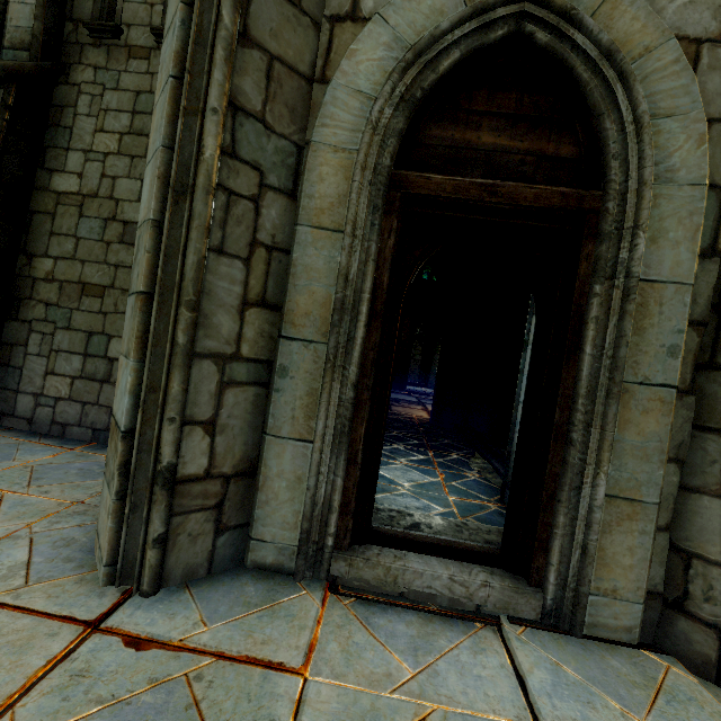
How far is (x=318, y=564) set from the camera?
8.11 ft

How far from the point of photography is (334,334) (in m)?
2.34

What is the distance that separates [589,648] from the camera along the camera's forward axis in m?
2.18

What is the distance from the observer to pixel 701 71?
2.25 m

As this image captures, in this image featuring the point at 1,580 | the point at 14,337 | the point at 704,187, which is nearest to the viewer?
the point at 1,580

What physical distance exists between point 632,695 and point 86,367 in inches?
230

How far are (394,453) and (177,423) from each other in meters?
4.52

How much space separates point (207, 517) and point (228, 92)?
2.56 m

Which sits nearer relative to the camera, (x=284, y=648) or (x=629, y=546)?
(x=284, y=648)

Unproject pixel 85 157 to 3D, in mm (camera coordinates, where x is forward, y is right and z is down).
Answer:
(4797, -3665, -2706)

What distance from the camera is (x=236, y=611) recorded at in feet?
6.77

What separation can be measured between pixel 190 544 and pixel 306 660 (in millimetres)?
965

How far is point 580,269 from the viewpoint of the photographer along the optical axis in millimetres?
2342

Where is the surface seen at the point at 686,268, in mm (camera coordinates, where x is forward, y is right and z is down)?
(2234, 2021, -569)

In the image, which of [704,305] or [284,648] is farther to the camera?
[704,305]

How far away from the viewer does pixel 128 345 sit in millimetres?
2174

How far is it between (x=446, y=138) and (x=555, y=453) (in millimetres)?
2254

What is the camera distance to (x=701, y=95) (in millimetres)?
2248

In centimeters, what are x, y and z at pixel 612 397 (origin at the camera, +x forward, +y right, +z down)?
(222, 155, 23)

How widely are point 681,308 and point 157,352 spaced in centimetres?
319

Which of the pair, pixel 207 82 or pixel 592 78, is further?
pixel 592 78

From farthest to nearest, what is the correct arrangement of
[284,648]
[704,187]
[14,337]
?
1. [14,337]
2. [704,187]
3. [284,648]

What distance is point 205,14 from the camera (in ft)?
6.79
